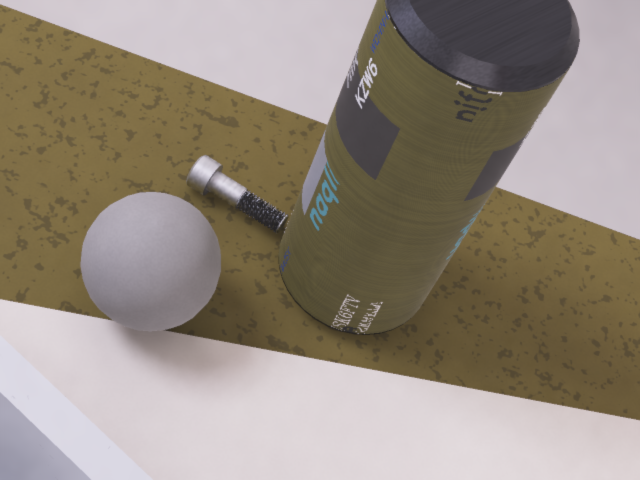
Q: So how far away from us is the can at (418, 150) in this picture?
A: Estimated at 31.2 centimetres.
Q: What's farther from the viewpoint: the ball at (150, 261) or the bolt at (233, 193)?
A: The bolt, I'd say.
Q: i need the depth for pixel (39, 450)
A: Depth: 27.7 centimetres.
